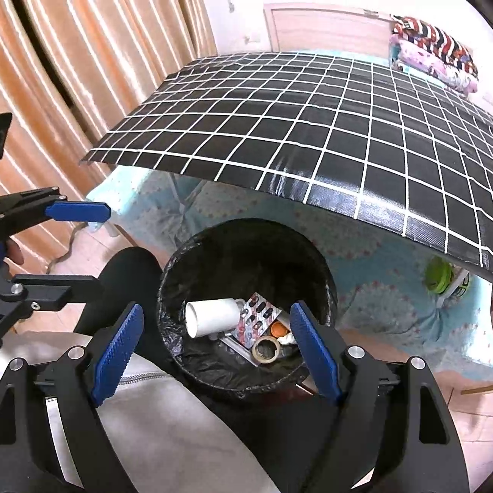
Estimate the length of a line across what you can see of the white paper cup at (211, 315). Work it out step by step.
Real size ≈ 5.5 cm
Edge pixels: (210, 300), (214, 333)
Size in pixels = √((214 − 210)² + (333 − 300)²) = 33 px
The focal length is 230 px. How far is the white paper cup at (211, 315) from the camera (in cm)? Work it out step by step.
Depth = focal length × real size ÷ size in pixels = 230 × 5.5 ÷ 33 = 38.3 cm
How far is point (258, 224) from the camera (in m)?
0.32
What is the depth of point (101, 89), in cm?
105.2
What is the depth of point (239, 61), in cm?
45.1
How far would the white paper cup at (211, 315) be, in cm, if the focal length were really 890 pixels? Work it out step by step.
Depth = focal length × real size ÷ size in pixels = 890 × 5.5 ÷ 33 = 148.3 cm
